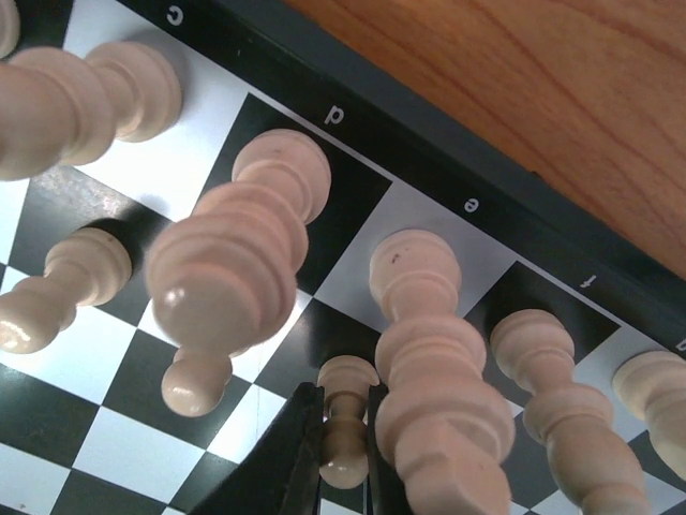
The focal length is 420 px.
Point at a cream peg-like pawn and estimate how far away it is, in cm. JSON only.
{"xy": [596, 471], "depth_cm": 6.3}
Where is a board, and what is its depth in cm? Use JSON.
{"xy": [93, 444], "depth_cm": 12.3}
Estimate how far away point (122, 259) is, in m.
0.090
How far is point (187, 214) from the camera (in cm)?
8.8
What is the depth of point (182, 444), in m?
0.121
